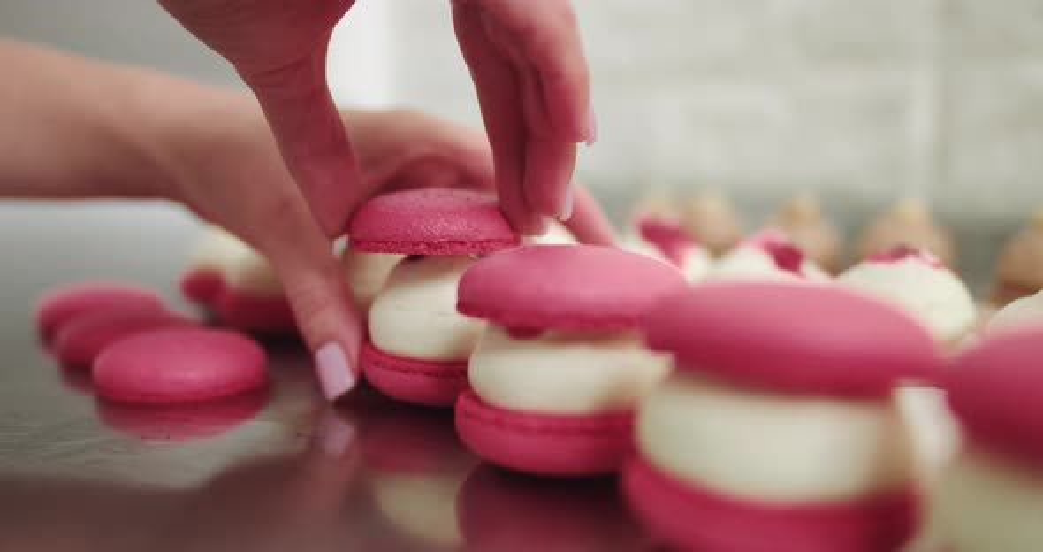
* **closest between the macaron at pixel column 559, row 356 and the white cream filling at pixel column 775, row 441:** white cream filling
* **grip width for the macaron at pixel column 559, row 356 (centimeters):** 4.5
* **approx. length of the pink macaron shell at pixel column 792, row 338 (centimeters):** 4.8
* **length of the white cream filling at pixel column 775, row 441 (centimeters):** 4.5
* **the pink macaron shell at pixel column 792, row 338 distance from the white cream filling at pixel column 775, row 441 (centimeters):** 1.8
